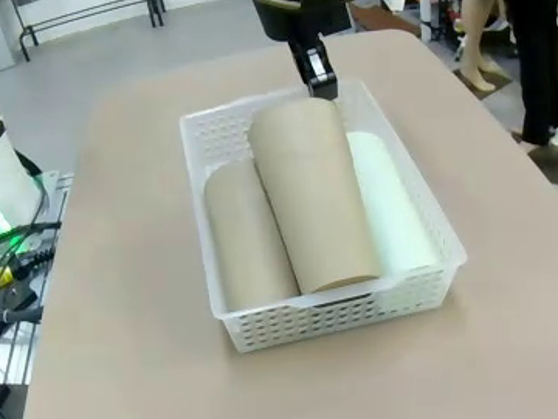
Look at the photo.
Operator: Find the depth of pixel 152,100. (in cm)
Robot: 89.7
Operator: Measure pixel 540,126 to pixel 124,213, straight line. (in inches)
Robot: 71.4
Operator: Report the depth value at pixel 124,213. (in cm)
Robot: 66.5
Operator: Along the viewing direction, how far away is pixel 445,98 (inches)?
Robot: 31.0
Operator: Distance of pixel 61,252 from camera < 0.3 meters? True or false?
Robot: false
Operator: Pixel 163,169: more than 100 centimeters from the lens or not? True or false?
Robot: false
